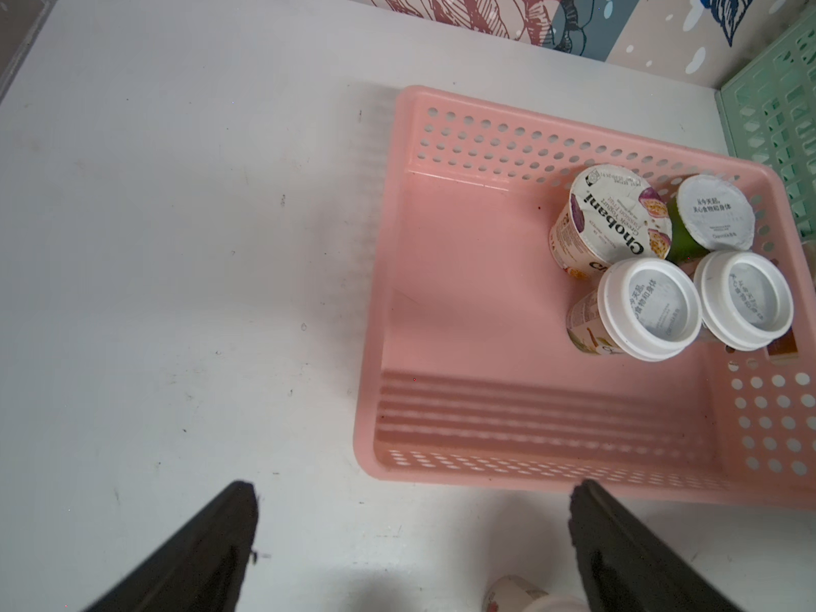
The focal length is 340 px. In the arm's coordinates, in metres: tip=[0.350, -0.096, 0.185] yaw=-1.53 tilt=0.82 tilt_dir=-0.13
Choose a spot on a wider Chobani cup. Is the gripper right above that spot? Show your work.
Wider Chobani cup: at (613, 211)
Spot straight below the gripper: (383, 461)
Gap right in the image ≈ 0.192 m
Gap up in the image ≈ 0.177 m
Image right, in the arm's axes = (cos(yaw), sin(yaw)) = (cos(-1.53), sin(-1.53)) = (0.041, -0.999)
Image up, in the arm's axes = (-sin(yaw), cos(yaw)) = (0.999, 0.041)
Move = gap right × image right + gap up × image up = 0.192 × (0.041, -0.999) + 0.177 × (0.999, 0.041) = (0.185, -0.185) m
Goal = tip + move = (0.350, -0.096) + (0.185, -0.185) = (0.535, -0.281) m
Length of the move = √(0.185² + (-0.185)²) = 0.262 m
Lined up (within 0.02 m)? 0.262 ≥ 0.02, so no
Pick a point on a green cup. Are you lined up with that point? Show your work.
Green cup: at (714, 211)
Spot straight below the gripper: (383, 461)
Gap right in the image ≈ 0.277 m
Gap up in the image ≈ 0.178 m
Image right, in the arm's axes = (cos(yaw), sin(yaw)) = (cos(-1.53), sin(-1.53)) = (0.041, -0.999)
Image up, in the arm's axes = (-sin(yaw), cos(yaw)) = (0.999, 0.041)
Move = gap right × image right + gap up × image up = 0.277 × (0.041, -0.999) + 0.178 × (0.999, 0.041) = (0.189, -0.269) m
Goal = tip + move = (0.350, -0.096) + (0.189, -0.269) = (0.539, -0.365) m
Length of the move = √(0.189² + (-0.269)²) = 0.329 m
Lined up (within 0.02 m)? 0.329 ≥ 0.02, so no
